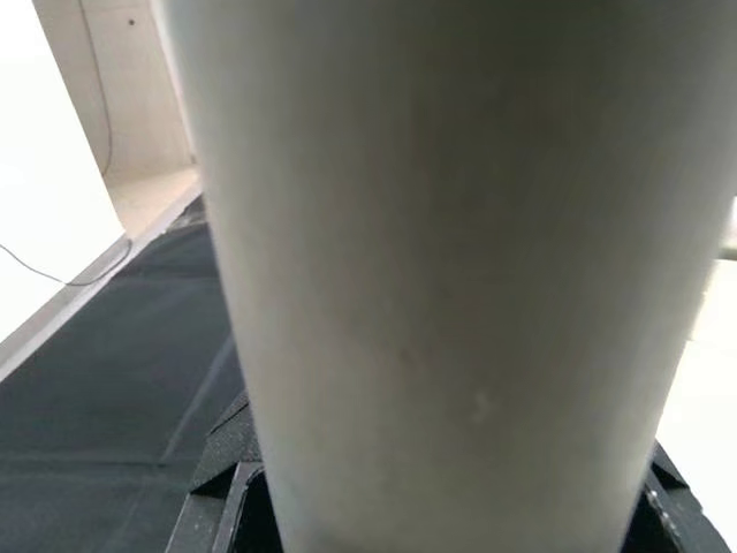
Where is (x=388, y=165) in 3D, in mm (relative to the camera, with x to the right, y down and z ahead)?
(2, -9, 39)

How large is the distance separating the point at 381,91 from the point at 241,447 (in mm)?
54

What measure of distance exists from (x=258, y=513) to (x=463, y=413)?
0.034 meters

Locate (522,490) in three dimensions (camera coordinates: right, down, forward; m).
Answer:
(0.018, 0.026, 0.054)

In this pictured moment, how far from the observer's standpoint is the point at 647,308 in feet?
0.150

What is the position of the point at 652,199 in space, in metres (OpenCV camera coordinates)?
(0.025, -0.006, 0.040)

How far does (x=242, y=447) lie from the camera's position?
67 millimetres

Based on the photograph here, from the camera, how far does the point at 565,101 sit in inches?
1.42

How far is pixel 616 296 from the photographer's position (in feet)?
0.144

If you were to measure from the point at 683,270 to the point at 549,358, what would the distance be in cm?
1.5

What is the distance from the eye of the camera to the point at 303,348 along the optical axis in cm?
5.0

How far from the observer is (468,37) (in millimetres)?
35

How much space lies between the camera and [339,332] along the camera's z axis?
0.047m

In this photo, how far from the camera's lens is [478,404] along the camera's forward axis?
0.048 m

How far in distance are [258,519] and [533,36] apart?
0.065 m

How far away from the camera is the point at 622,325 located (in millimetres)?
46
